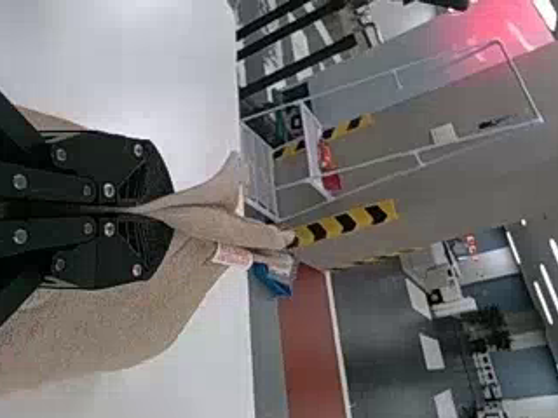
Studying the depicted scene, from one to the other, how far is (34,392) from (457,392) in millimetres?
9016

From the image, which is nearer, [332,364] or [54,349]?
[54,349]

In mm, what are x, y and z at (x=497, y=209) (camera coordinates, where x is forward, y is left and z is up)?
(2185, -1314, -5)

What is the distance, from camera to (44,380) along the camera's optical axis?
0.27 metres

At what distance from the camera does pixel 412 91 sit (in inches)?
88.98

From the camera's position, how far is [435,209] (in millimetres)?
2101

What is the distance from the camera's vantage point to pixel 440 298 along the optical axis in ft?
27.07

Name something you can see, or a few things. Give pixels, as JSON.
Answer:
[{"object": "small white tag", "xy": [231, 256]}]

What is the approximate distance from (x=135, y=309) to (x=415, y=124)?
2159 millimetres

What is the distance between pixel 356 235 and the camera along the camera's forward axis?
235.2 cm

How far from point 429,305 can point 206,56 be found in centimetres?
843.8

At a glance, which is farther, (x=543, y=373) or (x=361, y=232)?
(x=543, y=373)

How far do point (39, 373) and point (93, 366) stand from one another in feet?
0.13

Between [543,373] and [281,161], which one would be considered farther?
[543,373]

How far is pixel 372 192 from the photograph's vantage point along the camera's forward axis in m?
2.17

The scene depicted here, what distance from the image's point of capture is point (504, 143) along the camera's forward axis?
6.162 ft

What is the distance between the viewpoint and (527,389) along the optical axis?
10815mm

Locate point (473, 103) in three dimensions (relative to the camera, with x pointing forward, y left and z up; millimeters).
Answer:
(2040, -1087, 591)
